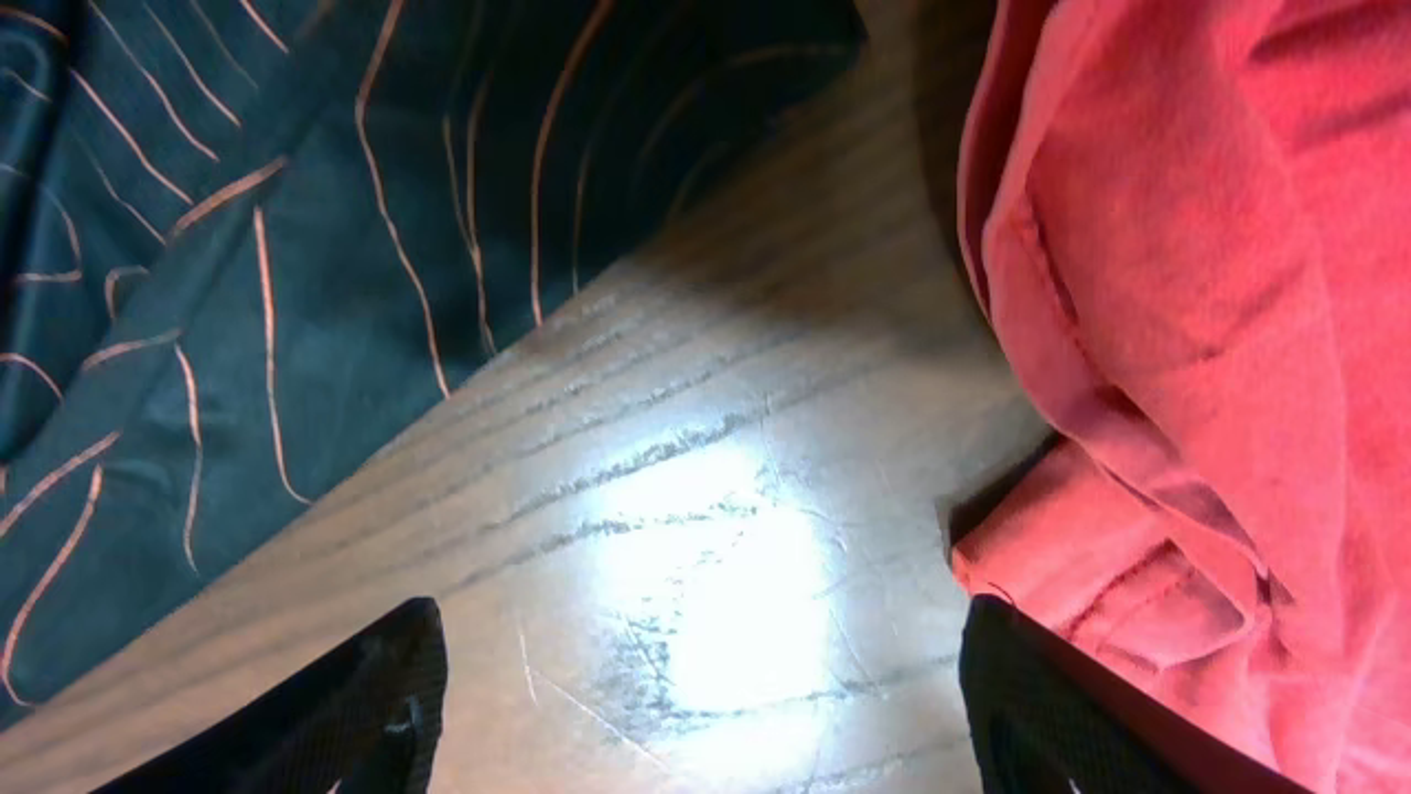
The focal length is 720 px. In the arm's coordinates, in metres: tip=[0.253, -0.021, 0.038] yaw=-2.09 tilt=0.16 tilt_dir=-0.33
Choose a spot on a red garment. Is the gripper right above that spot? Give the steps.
Red garment: pixel (1187, 153)
Spot straight below the gripper: (708, 492)
Error right in the image ≈ 0.073 m
Error up in the image ≈ 0.065 m
Image right, in the arm's axes = (cos(yaw), sin(yaw)) = (cos(-2.09), sin(-2.09)) = (-0.496, -0.868)
Image up, in the arm's axes = (-sin(yaw), cos(yaw)) = (0.868, -0.496)
Move = error right · image right + error up · image up = 0.073 · (-0.496, -0.868) + 0.065 · (0.868, -0.496) = (0.020, -0.096) m
Goal = tip + move = (0.253, -0.021) + (0.020, -0.096) = (0.273, -0.117) m
Length of the move = √(0.020² + (-0.096)²) = 0.098 m
Lined up (within 0.02 m)? 0.098 ≥ 0.02, so no
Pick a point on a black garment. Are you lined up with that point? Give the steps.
Black garment: pixel (325, 184)
Spot straight below the gripper: (708, 492)
Error right in the image ≈ -0.066 m
Error up in the image ≈ 0.060 m
Image right, in the arm's axes = (cos(yaw), sin(yaw)) = (cos(-2.09), sin(-2.09)) = (-0.496, -0.868)
Image up, in the arm's axes = (-sin(yaw), cos(yaw)) = (0.868, -0.496)
Move = error right · image right + error up · image up = -0.066 · (-0.496, -0.868) + 0.060 · (0.868, -0.496) = (0.085, 0.028) m
Goal = tip + move = (0.253, -0.021) + (0.085, 0.028) = (0.338, 0.007) m
Length of the move = √(0.085² + 0.028²) = 0.089 m
Lined up (within 0.02 m)? 0.089 ≥ 0.02, so no
